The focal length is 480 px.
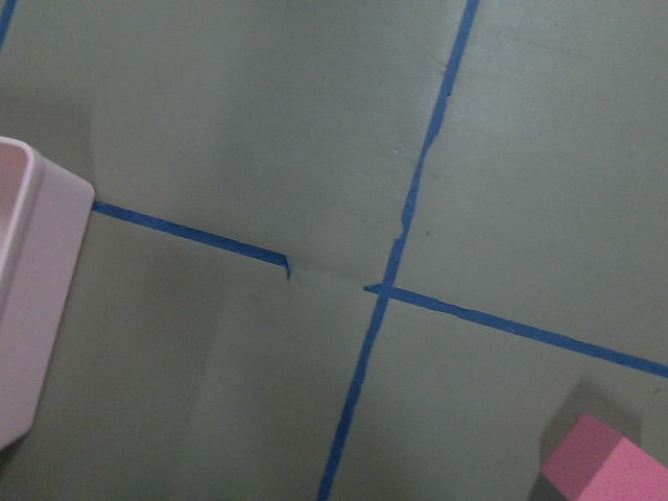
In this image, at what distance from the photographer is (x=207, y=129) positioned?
0.42 m

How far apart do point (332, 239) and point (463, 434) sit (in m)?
0.20

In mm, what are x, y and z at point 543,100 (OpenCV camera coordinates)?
(179, -128, 416)

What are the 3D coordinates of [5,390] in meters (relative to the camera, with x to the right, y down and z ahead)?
(-0.245, 0.106, 0.357)

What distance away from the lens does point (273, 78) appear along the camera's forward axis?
0.42m

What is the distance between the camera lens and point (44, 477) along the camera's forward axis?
40.6 cm

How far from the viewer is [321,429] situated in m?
0.40

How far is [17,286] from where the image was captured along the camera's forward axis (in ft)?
1.11

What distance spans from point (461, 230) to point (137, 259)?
11.00 inches

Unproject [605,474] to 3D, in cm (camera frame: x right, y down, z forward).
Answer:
(19.0, 15.8, 33.7)

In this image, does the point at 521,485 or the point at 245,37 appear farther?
the point at 245,37

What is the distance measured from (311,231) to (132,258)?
0.513 ft

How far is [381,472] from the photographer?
40.1 centimetres

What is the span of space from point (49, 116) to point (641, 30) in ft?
1.72

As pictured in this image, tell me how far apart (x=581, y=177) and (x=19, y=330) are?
0.46 m

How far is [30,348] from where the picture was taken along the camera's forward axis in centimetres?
37.7

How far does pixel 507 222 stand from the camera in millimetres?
410

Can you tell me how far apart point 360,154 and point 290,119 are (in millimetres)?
68

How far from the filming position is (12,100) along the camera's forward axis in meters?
0.43
